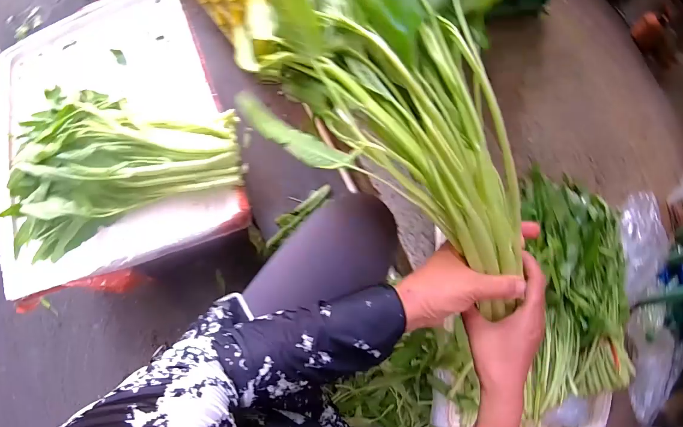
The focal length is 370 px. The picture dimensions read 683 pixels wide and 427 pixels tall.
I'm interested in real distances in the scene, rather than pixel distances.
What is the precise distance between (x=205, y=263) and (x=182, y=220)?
1.196 ft

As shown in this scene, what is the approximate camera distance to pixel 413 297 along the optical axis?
31.2 centimetres

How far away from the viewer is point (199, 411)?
0.664 feet

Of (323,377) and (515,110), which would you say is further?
(515,110)

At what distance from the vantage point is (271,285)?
41.6 cm

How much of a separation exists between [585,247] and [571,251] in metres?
0.04

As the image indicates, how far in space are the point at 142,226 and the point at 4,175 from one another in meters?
0.32

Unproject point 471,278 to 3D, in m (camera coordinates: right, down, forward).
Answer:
(0.113, 0.053, 0.299)

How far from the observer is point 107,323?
2.520 feet

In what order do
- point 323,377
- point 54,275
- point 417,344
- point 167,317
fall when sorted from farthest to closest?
point 167,317, point 417,344, point 54,275, point 323,377

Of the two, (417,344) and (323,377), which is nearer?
(323,377)

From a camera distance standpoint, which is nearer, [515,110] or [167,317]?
[167,317]

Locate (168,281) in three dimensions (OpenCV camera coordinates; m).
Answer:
(-0.416, 0.165, 0.817)

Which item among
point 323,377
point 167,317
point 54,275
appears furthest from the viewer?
point 167,317

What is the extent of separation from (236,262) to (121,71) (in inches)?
21.15

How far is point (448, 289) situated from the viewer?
305mm

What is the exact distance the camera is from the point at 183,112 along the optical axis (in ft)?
1.72

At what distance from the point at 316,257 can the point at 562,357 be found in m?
0.58

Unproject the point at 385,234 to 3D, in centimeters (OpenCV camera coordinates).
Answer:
(5.2, 2.4, 43.6)

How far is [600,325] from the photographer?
580 mm

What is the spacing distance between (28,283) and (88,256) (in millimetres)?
125

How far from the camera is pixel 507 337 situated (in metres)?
0.30

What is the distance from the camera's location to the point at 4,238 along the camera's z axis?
17.11 inches
